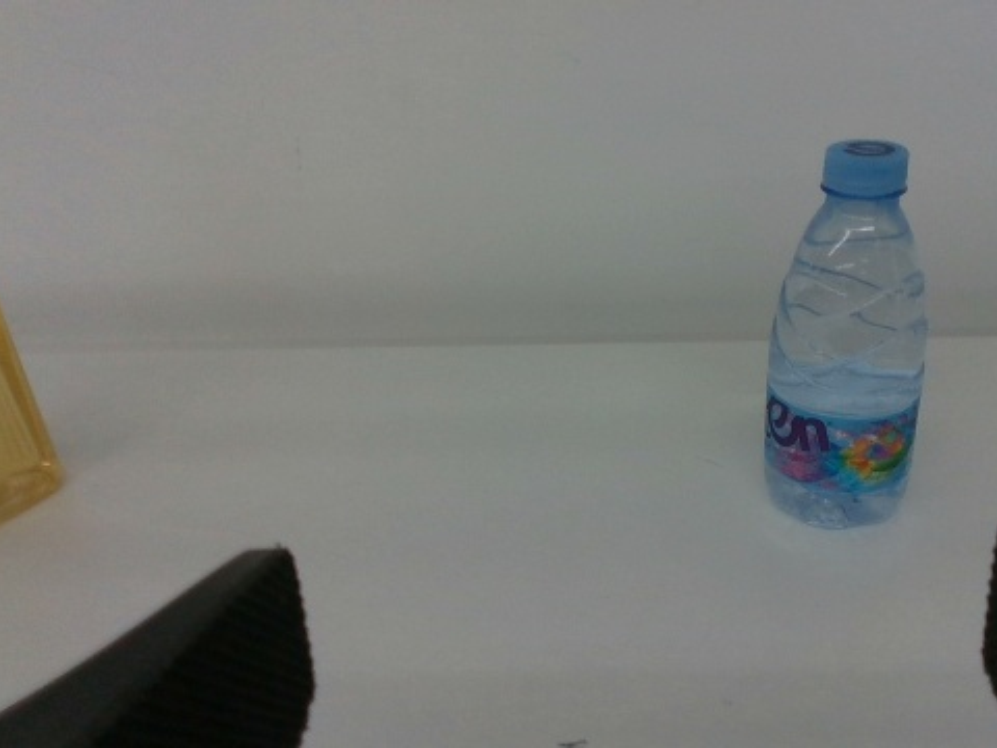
1. Which horizontal direction in the image must a gripper holding the yellow bottle @ x=3, y=456 go to deliver it to the blue cap @ x=867, y=165, left or right?
(A) left
(B) right
(B) right
2. Of two statements, 'the blue cap @ x=867, y=165 is left of the centre' and 'the blue cap @ x=867, y=165 is right of the centre', which is false, the second or the first?
(A) the second
(B) the first
(B) the first
